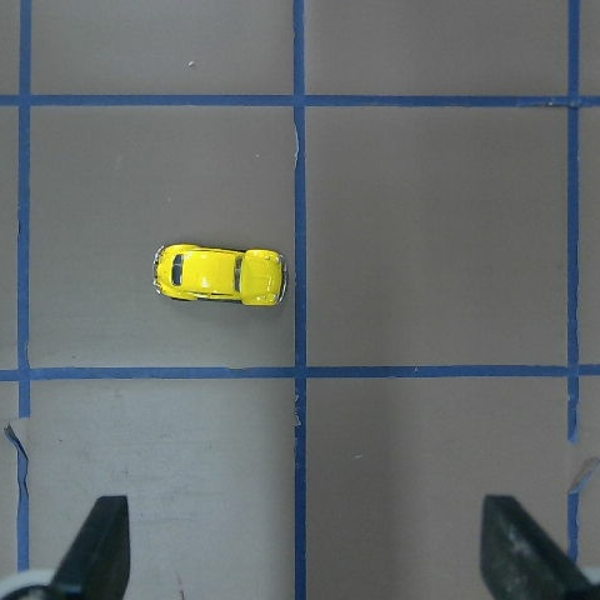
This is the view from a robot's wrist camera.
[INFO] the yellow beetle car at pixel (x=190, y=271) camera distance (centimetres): 47.7
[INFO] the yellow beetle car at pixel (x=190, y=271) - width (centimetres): 4.3
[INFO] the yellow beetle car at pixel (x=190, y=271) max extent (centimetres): 11.3
